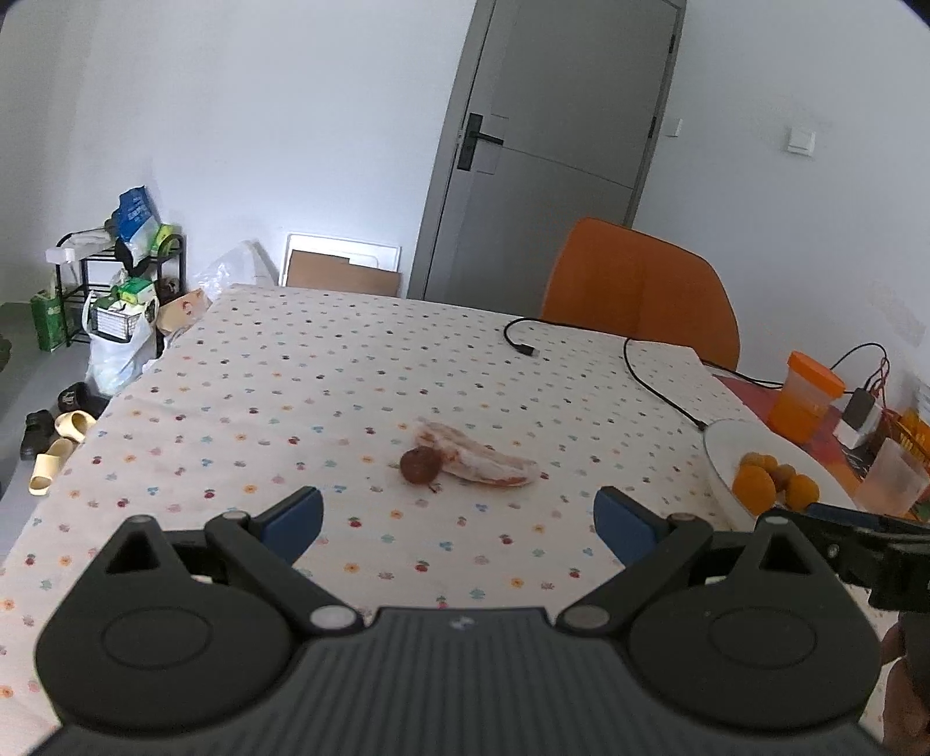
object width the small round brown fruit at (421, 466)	2.6 cm
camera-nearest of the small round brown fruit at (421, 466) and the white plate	The small round brown fruit
